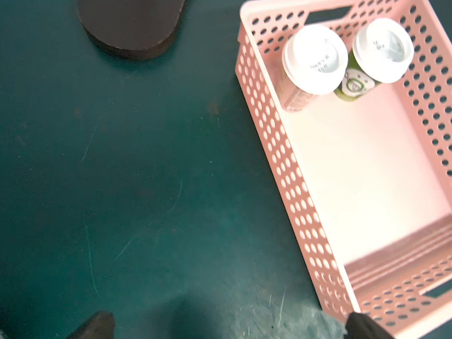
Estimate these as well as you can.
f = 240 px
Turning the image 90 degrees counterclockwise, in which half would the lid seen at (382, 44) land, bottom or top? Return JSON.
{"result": "top"}
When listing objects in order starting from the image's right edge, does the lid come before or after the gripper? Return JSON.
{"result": "before"}
